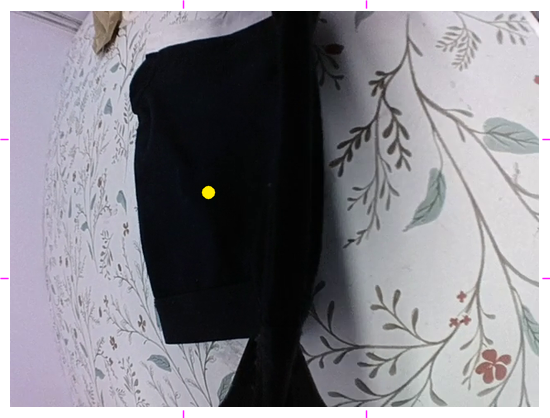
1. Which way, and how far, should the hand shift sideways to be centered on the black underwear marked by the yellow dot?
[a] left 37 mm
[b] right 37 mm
a
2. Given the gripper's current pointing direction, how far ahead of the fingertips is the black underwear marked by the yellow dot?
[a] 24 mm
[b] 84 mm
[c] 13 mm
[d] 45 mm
b
